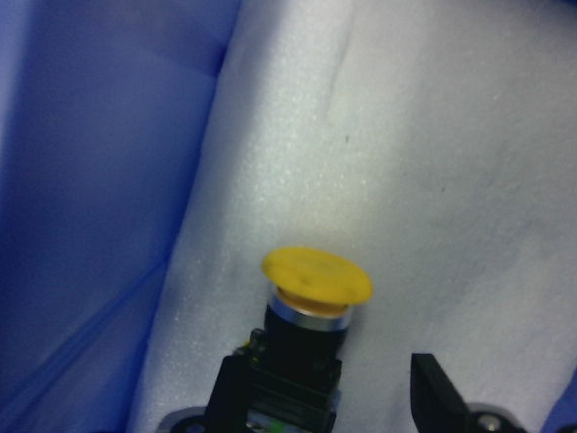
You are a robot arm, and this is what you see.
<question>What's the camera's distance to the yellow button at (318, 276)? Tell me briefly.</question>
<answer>Depth: 158 millimeters.</answer>
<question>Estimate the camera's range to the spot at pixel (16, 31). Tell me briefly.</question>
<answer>The camera is 62 millimeters from the spot at pixel (16, 31).</answer>
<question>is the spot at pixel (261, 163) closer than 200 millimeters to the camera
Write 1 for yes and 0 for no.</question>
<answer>1</answer>
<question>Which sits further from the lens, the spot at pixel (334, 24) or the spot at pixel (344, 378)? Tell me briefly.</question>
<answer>The spot at pixel (344, 378), I'd say.</answer>
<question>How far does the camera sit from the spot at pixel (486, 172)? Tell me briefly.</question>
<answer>168 millimeters or so.</answer>
